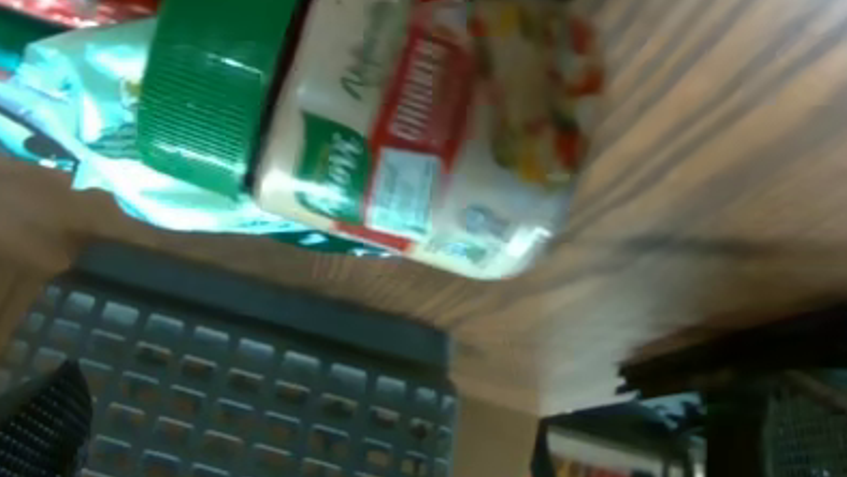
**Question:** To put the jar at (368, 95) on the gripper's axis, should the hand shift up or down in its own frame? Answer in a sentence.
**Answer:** To aim directly at the jar at (368, 95), the end effector must shift, in its own frame, up.

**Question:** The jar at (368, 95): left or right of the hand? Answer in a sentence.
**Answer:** Relative to the gripper, the jar at (368, 95) is on the left.

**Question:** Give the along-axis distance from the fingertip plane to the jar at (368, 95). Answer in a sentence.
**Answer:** The forward offset of the jar at (368, 95) from the gripper's fingertips along the tool axis is 4.8 cm.

